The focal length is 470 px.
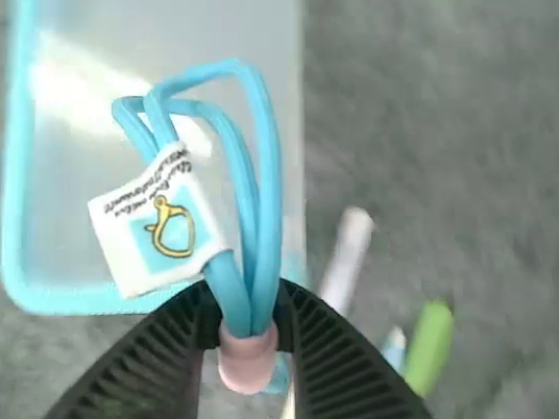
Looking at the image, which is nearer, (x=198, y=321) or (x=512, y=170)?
(x=198, y=321)

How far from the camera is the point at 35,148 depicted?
0.23 metres

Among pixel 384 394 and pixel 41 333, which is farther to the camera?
pixel 41 333

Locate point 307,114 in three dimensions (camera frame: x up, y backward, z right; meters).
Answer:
(0.045, -0.221, 0.013)

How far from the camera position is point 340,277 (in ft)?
0.69

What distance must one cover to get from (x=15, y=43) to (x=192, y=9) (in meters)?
0.09

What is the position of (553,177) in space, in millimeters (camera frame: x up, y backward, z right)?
(14, -215, 125)

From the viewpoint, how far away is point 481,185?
21.6 cm

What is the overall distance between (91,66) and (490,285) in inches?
8.36

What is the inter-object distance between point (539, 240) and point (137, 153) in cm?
19.0

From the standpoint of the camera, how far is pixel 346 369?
96 millimetres

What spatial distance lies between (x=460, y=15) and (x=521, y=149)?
0.224 feet

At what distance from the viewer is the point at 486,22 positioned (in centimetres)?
21.9

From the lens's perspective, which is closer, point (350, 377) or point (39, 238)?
point (350, 377)

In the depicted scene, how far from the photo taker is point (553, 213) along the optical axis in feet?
0.70

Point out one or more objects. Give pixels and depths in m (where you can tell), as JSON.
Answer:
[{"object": "green marker", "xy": [429, 343], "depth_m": 0.208}, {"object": "white tag", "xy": [154, 227]}, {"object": "pouch", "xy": [146, 59], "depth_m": 0.225}, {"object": "white pen", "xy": [339, 249], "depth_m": 0.214}, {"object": "pink bead", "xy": [248, 355], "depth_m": 0.115}]

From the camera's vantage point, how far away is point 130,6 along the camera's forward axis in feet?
0.74

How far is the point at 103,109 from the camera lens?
225mm
